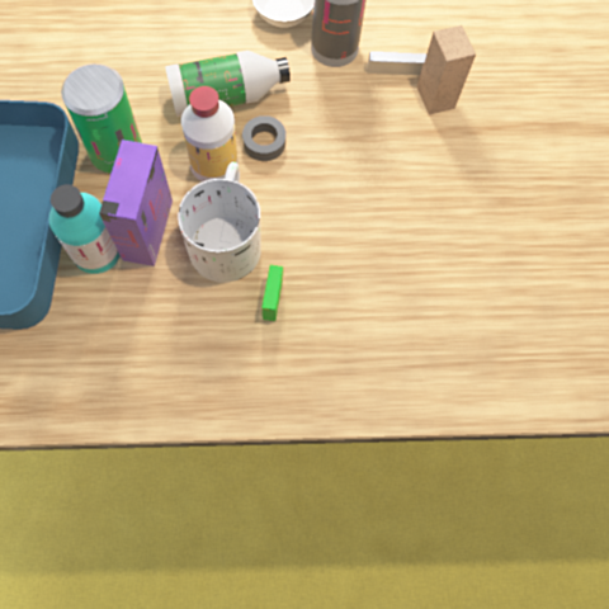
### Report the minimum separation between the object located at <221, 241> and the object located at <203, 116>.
1.4 cm.

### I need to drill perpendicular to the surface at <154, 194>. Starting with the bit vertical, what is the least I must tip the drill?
90 degrees.

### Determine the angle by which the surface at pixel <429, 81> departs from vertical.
0 degrees.

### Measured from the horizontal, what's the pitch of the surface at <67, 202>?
1 degree.

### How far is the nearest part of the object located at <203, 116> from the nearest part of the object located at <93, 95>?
5.8 cm.

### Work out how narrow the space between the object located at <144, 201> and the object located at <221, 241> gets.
3.1 cm.

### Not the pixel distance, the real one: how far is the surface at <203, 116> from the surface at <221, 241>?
14.5 cm.

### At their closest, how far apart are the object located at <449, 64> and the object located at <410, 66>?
0.7 cm.

